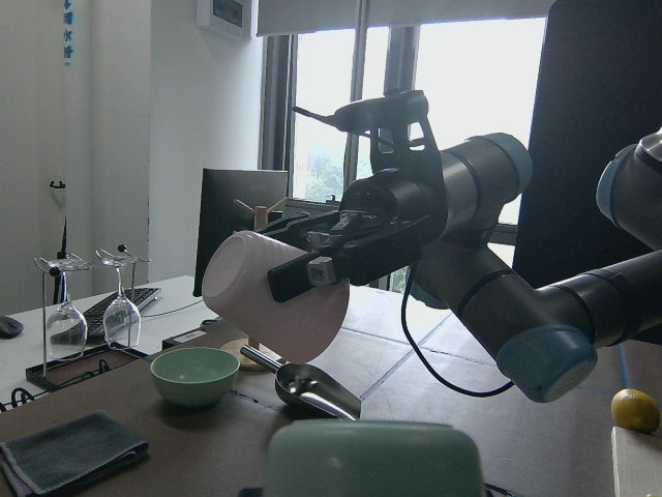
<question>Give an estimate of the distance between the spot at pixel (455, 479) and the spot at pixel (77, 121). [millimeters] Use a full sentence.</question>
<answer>The spot at pixel (455, 479) and the spot at pixel (77, 121) sit about 2962 millimeters from each other.</answer>
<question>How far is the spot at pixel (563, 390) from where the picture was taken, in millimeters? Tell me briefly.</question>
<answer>The spot at pixel (563, 390) sits 438 millimeters from the camera.</answer>
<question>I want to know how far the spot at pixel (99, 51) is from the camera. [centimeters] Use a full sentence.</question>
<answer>In this image, the depth of the spot at pixel (99, 51) is roughly 252.6 centimeters.</answer>
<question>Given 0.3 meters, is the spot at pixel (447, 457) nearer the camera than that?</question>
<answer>yes</answer>
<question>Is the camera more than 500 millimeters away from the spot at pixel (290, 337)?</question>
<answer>no</answer>
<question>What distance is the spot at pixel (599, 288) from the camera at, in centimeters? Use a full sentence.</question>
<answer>The spot at pixel (599, 288) is at a depth of 47.3 centimeters.</answer>
